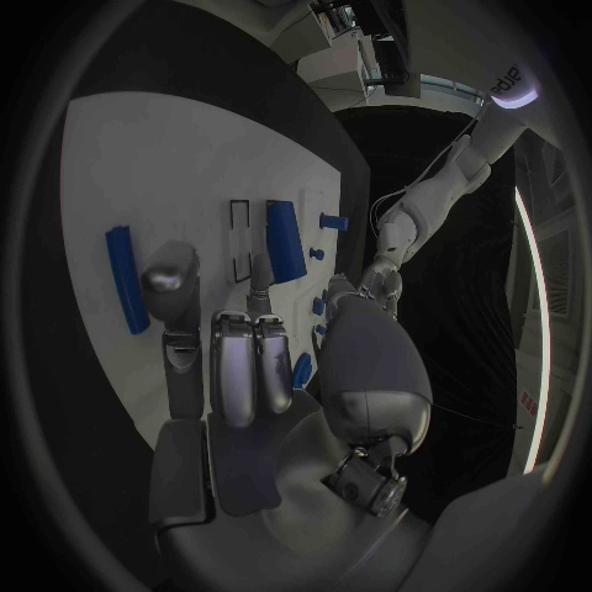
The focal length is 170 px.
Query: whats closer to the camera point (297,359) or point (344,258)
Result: point (297,359)
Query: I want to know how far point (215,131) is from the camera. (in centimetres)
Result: about 9.6 cm
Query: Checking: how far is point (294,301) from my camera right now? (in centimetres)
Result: about 24.3 cm
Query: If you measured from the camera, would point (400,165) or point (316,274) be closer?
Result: point (316,274)
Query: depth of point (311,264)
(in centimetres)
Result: about 25.7 cm
